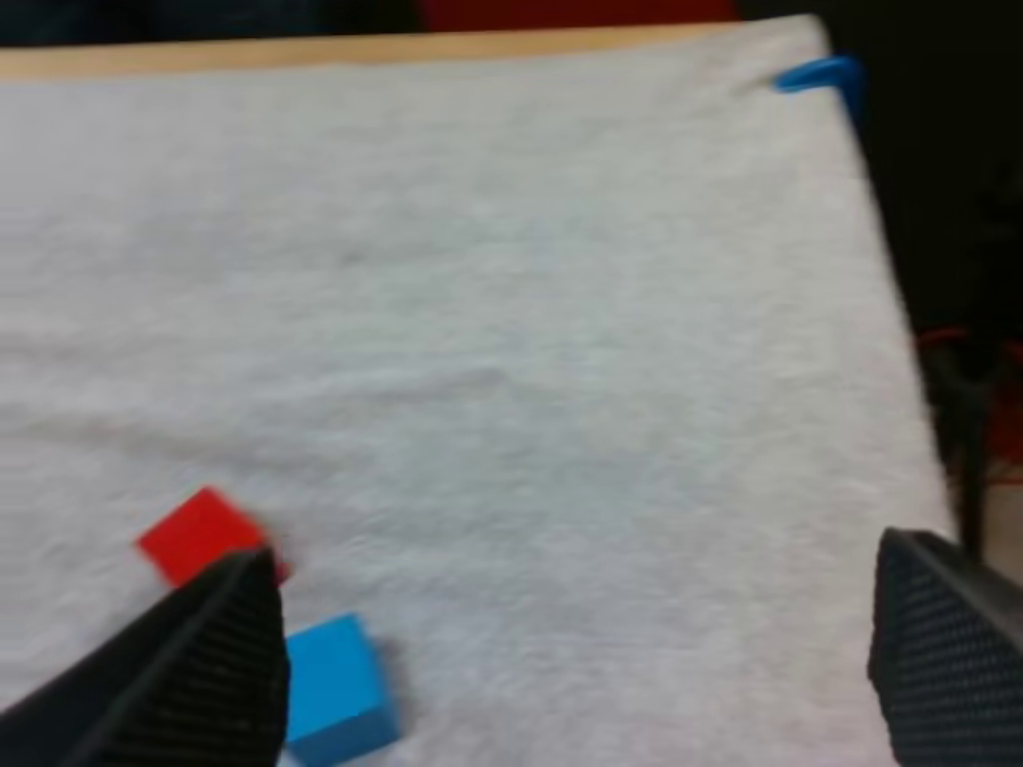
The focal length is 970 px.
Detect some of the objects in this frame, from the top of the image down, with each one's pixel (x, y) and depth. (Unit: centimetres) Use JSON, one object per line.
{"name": "blue clamp", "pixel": [844, 72], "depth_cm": 61.4}
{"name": "white cloth", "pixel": [585, 382], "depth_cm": 47.8}
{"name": "red cube", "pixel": [206, 528], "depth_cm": 40.1}
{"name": "blue cube", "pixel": [342, 708], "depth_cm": 34.6}

